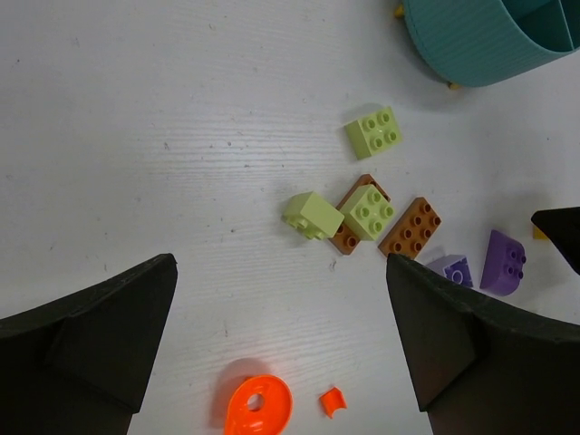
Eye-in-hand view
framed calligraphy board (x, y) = No framed calligraphy board in view
the brown brick at [410, 227] → the point at [117, 286] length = 0.261 m
